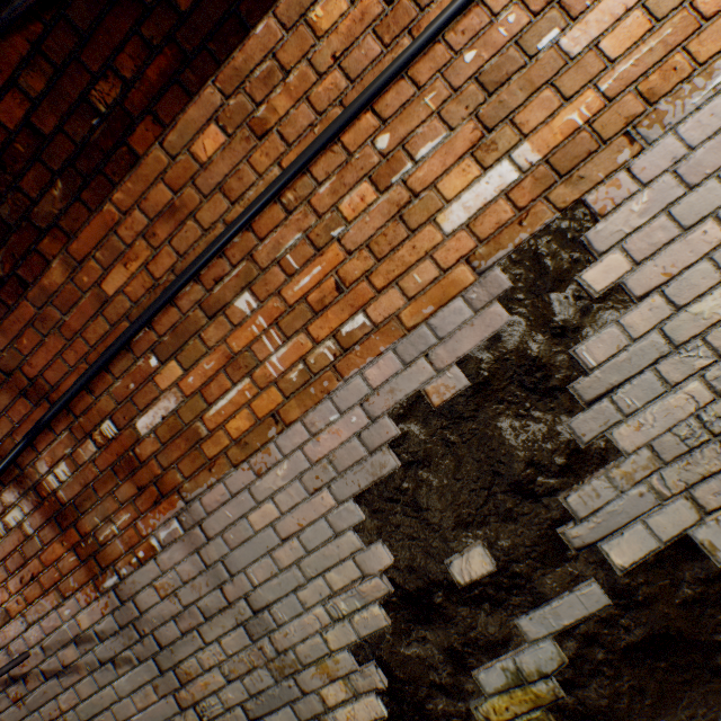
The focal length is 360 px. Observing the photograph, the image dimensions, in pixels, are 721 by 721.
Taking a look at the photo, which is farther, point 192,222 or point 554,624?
point 192,222

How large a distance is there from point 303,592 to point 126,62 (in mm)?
2153

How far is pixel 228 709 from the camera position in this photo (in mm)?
1599

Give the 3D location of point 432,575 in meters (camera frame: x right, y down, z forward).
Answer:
(0.27, 0.80, 1.34)

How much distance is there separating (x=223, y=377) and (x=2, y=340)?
1124 millimetres

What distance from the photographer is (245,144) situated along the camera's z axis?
1392mm

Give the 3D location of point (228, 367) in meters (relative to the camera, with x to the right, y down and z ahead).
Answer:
(-0.56, 0.03, 1.53)

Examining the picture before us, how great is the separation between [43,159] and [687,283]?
2.37m

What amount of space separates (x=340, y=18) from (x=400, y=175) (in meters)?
0.57

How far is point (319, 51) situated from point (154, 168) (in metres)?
0.77

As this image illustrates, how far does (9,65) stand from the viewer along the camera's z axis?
1313 millimetres

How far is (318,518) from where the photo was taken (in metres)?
1.46

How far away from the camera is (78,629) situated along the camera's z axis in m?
1.82

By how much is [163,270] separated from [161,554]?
4.23 ft

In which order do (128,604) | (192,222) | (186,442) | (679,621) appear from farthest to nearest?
1. (128,604)
2. (186,442)
3. (192,222)
4. (679,621)

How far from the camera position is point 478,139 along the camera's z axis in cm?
124

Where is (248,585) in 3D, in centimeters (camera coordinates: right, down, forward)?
(-48, 97, 155)

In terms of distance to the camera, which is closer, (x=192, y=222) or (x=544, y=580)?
(x=544, y=580)

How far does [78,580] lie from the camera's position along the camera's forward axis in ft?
5.92

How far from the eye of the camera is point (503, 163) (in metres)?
1.23

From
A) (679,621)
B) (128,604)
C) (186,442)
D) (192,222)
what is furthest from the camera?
(128,604)

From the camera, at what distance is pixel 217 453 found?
157cm

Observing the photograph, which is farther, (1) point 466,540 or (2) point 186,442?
(2) point 186,442
